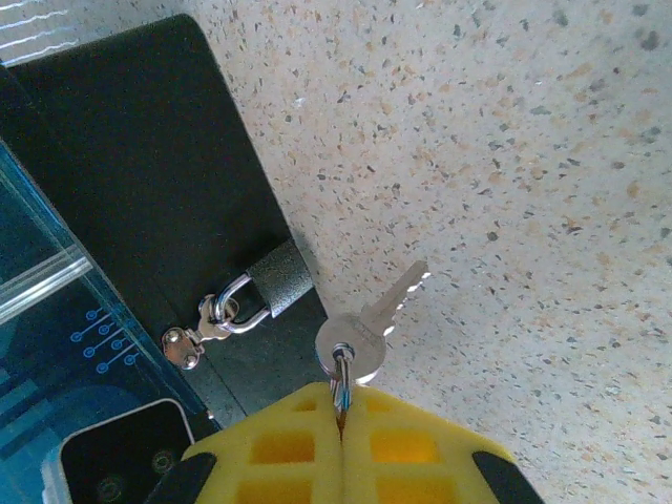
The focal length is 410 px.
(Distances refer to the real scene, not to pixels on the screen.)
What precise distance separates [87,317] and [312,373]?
0.622m

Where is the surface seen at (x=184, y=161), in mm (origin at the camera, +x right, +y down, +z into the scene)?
(-69, -43, 185)

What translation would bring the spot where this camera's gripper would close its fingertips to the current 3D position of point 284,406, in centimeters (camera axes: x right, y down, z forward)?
(-1.2, -0.6, -1.4)

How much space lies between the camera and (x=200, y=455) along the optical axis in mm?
63

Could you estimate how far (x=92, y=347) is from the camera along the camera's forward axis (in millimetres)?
703

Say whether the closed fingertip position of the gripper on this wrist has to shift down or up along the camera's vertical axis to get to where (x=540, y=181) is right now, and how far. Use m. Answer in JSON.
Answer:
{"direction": "up", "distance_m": 0.054}

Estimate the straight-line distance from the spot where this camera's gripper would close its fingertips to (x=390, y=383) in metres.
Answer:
0.158

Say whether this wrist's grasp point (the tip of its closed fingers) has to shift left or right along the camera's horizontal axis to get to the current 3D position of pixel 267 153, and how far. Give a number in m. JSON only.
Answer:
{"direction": "left", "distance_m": 0.034}

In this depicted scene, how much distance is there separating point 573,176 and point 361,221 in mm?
85

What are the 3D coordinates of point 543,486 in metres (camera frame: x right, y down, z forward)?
(0.098, 0.109, 0.193)

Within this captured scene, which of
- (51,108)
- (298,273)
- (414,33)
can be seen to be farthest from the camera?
(298,273)

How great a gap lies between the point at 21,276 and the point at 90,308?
0.121m

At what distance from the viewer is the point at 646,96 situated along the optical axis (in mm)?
81

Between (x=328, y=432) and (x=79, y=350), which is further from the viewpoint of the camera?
(x=79, y=350)

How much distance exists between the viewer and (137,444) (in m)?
0.144

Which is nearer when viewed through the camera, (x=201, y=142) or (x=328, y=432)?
(x=328, y=432)

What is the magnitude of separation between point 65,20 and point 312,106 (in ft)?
0.730

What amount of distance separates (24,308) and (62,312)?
58 millimetres

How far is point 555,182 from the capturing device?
0.340 feet

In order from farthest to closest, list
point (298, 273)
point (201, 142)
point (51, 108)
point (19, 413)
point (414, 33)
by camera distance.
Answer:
point (19, 413) > point (298, 273) > point (201, 142) > point (51, 108) > point (414, 33)

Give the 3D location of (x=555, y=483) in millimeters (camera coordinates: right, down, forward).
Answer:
(99, 103, 184)

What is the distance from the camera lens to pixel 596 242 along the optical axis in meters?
0.106

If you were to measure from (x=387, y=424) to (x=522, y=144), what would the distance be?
0.251ft

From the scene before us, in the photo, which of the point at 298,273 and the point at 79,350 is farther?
the point at 79,350

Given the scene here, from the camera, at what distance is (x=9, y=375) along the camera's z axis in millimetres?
657

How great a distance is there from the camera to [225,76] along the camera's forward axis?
0.580 ft

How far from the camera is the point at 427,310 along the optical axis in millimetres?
174
